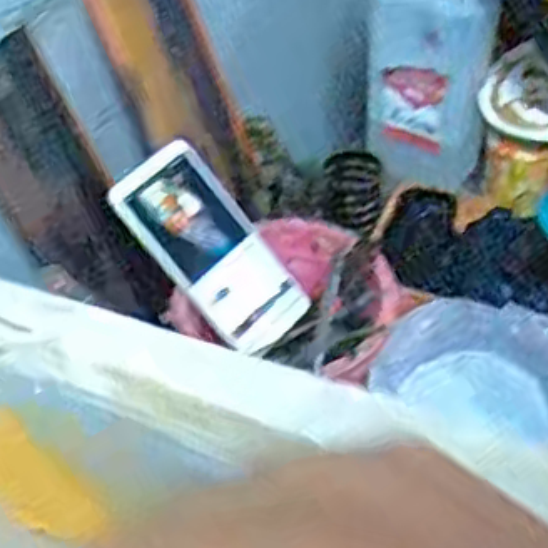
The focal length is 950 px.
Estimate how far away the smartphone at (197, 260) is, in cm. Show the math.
Edge pixels: (140, 163), (280, 340)
True size across the line of sight ≈ 16.1 cm
Size in the image = √((280 - 140)² + (340 - 163)²) = 226 px
Distance = focal length × true size / size in the image = 950 × 16.1 / 226 = 67.7 cm
